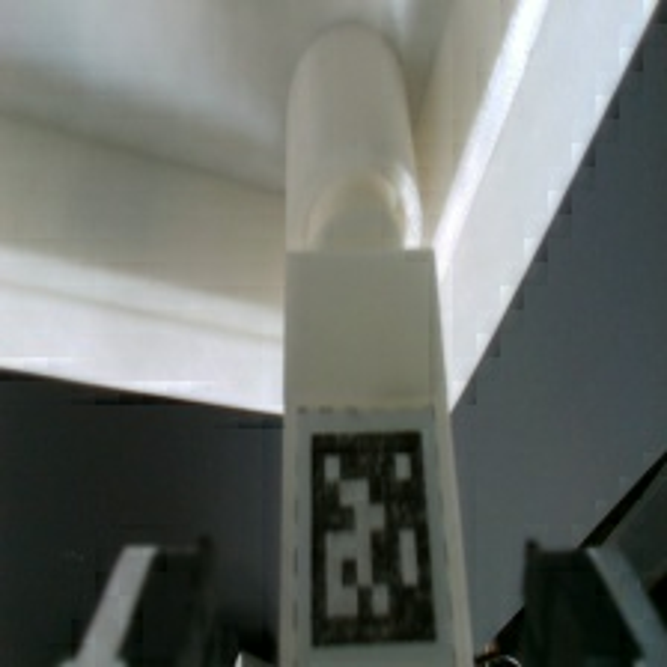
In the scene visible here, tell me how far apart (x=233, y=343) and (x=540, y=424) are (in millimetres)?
149

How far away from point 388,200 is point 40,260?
0.083 m

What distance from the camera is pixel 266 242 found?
5.24 inches

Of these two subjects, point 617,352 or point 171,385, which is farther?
point 617,352

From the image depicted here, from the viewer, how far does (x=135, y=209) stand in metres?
0.124

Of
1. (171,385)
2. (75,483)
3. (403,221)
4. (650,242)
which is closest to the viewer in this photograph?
(403,221)

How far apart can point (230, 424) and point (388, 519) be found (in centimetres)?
13.0

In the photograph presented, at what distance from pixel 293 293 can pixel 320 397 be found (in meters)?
0.014

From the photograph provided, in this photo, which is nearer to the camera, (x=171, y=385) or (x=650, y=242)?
(x=171, y=385)

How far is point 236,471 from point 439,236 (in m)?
0.137

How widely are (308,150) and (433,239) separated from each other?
33mm

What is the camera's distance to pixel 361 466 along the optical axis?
85mm

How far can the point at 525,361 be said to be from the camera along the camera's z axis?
19.1 centimetres

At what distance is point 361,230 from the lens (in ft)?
0.333

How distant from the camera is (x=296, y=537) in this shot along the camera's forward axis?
8.0 centimetres

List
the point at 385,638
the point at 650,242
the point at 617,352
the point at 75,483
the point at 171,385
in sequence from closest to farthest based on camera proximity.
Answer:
1. the point at 385,638
2. the point at 171,385
3. the point at 650,242
4. the point at 617,352
5. the point at 75,483

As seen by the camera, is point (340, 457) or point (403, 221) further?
point (403, 221)

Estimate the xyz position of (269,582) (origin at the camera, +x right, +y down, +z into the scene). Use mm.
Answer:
(-41, 85, 280)

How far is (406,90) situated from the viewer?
12.7 centimetres

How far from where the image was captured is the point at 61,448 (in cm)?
20.2

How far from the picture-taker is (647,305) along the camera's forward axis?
0.591 ft

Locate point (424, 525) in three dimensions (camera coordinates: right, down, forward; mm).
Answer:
(15, 19, 83)

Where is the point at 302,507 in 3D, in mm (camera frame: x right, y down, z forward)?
(-6, 18, 82)
